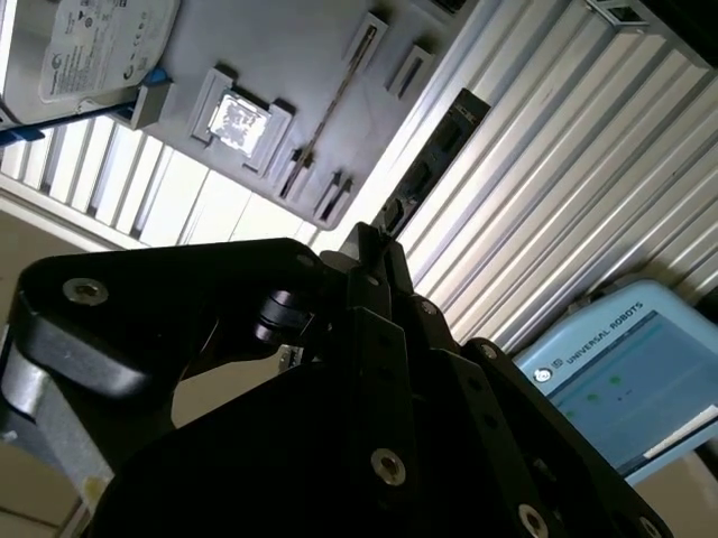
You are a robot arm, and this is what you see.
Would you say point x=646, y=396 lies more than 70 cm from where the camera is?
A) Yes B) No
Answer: B
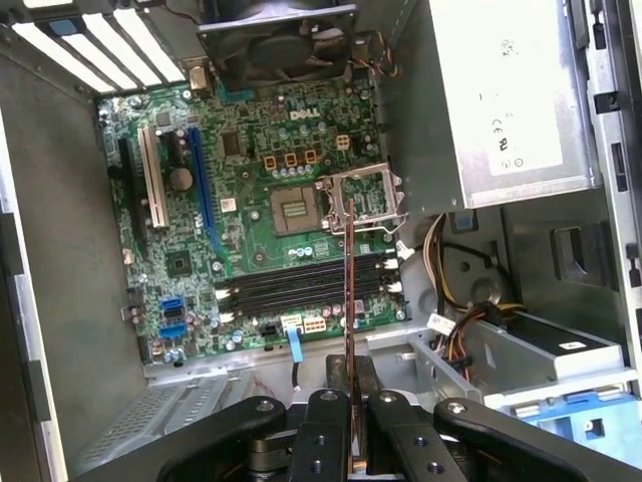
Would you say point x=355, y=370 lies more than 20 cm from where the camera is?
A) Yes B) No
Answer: B
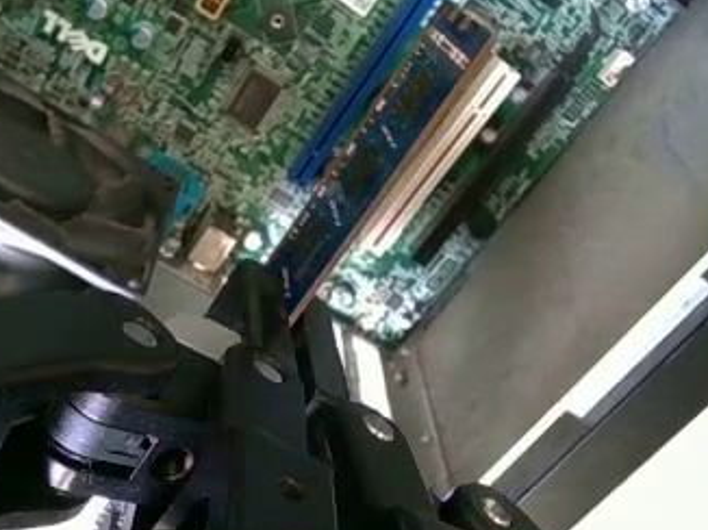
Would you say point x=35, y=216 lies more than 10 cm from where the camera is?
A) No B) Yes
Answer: B
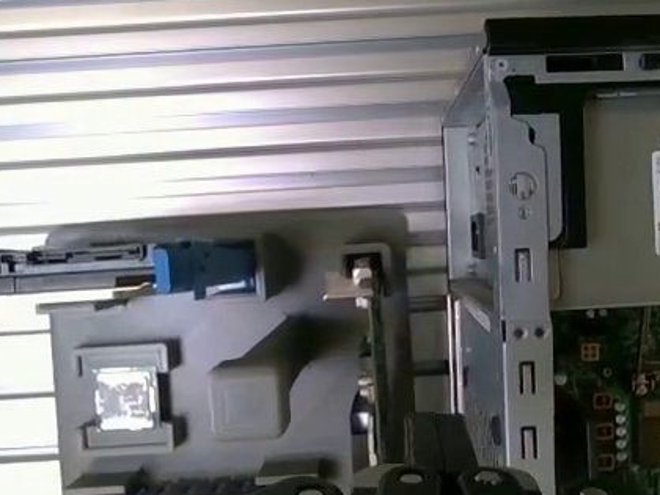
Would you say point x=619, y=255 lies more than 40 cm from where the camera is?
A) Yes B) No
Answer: B
